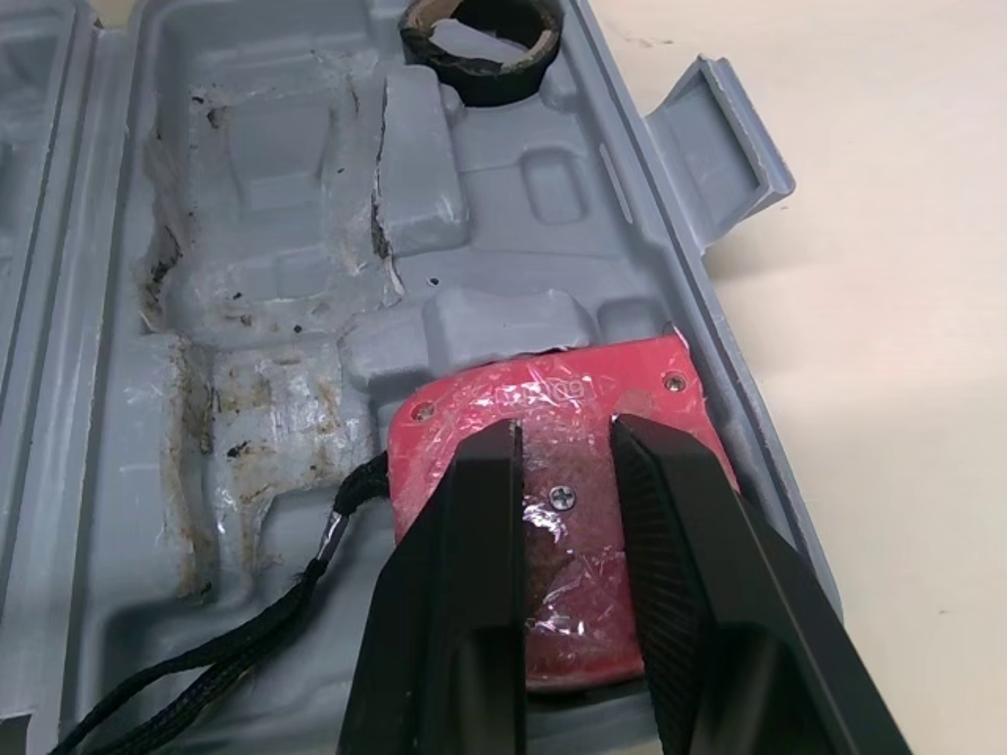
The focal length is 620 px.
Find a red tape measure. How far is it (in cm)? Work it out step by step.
Location: (590, 403)
Endpoints: (540, 354), (595, 683)
Span in pixels = √((595 − 540)² + (683 − 354)²) = 334 px
Physical span ≈ 5.4 cm
Distance from the camera = focal length × physical span ÷ span in pixels = 620 × 5.4 ÷ 334 = 10.0 cm
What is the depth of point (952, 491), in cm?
12.5
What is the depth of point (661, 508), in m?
0.075
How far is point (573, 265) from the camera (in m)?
0.138
